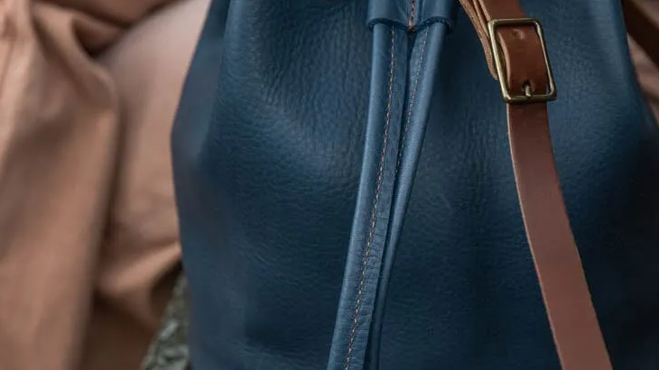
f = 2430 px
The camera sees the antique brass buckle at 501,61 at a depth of 36.1 inches.
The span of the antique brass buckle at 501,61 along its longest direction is 1.3 inches.
